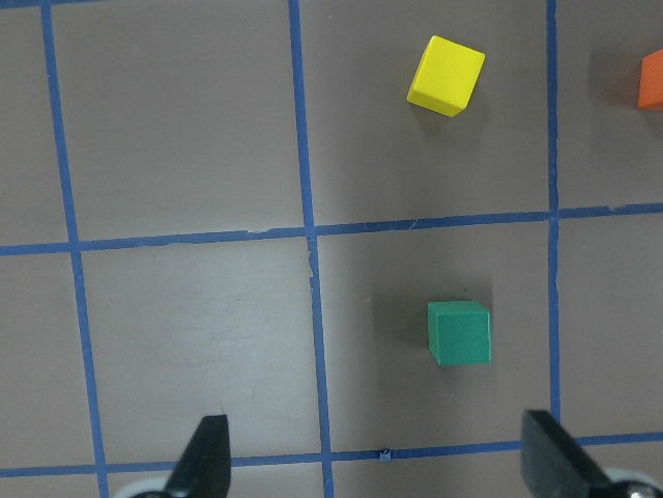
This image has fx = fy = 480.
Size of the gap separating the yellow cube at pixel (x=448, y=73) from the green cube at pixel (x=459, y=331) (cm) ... 17cm
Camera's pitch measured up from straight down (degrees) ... 6 degrees
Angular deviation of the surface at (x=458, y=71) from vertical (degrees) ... 89 degrees
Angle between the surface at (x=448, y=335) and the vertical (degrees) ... 89 degrees
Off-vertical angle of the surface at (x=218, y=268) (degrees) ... 90 degrees
